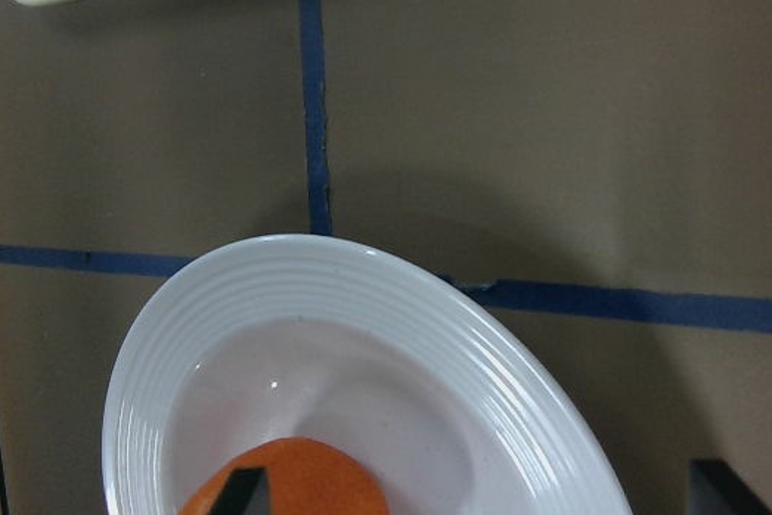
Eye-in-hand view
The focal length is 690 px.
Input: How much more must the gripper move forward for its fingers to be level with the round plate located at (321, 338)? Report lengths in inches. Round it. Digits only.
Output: 3
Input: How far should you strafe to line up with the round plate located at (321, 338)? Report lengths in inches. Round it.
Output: 2 left
